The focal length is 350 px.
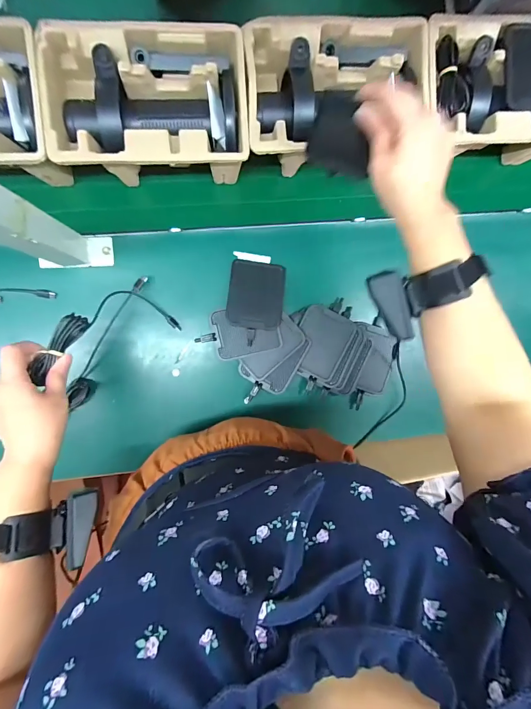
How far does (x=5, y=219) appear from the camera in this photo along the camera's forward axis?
306mm

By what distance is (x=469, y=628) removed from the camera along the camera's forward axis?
15.5 cm

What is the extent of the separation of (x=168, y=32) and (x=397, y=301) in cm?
39.4

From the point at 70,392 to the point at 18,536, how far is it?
0.223 meters

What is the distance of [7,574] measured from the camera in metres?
0.293

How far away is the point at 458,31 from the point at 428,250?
341mm

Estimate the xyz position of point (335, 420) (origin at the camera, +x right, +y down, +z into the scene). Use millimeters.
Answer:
(117, 110, 578)

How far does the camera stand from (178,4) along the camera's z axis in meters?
0.492

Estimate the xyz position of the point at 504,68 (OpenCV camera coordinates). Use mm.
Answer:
(301, -360, 436)

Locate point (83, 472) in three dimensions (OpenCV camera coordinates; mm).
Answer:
(-271, 176, 516)

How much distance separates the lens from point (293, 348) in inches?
20.41

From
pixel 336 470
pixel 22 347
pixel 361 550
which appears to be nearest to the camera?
pixel 361 550

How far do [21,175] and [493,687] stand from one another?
2.022 ft

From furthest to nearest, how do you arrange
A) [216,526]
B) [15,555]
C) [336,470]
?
[15,555]
[336,470]
[216,526]

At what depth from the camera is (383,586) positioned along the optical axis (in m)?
0.170

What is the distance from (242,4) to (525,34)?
0.396 m

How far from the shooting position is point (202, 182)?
53.4cm

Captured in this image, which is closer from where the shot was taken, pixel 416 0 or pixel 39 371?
pixel 39 371

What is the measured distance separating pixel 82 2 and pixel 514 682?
30.55 inches

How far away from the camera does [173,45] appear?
1.292ft

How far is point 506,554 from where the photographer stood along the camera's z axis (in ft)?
0.601

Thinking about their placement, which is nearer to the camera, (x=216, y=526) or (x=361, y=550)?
(x=361, y=550)

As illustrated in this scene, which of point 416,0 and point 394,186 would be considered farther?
point 416,0
